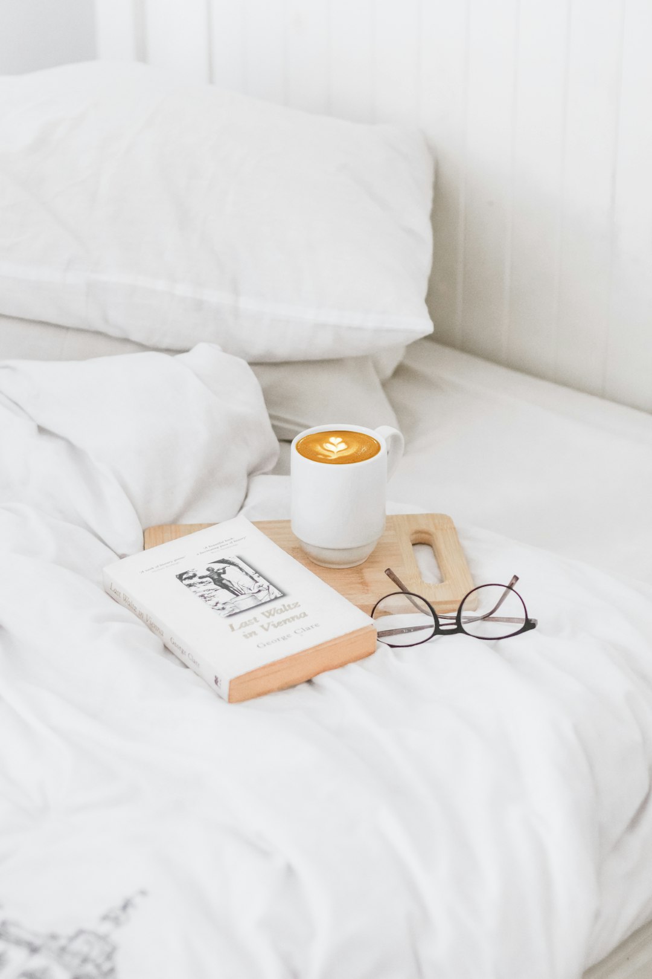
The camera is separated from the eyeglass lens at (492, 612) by 1.136 m.
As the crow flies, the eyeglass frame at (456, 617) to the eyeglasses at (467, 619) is 0.015 m.
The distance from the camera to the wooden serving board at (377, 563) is 1.214 m.
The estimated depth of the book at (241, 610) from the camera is 1.103 m.
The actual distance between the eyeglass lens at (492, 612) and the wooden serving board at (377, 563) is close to 0.121 m.
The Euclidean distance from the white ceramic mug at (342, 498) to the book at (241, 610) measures 0.130 m.
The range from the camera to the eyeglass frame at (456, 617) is 1.122 m.
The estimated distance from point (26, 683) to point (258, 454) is 0.383 m.
